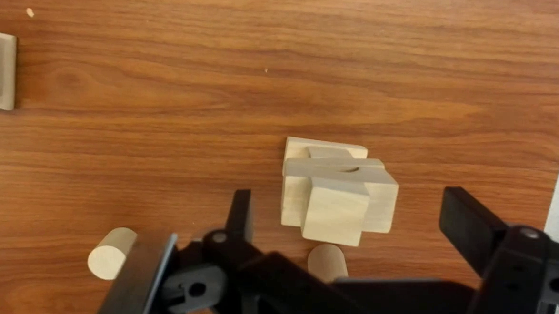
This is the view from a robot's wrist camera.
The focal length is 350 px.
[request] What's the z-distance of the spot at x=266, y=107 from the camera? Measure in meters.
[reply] Approximately 0.271 meters
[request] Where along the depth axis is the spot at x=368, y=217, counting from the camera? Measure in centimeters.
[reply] Approximately 19.3 centimeters
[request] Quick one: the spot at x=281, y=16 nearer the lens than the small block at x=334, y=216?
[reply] No
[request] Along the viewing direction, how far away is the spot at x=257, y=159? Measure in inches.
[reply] Approximately 11.1 inches
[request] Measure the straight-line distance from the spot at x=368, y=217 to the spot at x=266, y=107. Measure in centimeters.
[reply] Approximately 12.2 centimeters
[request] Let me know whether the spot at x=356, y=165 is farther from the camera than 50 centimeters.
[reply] No
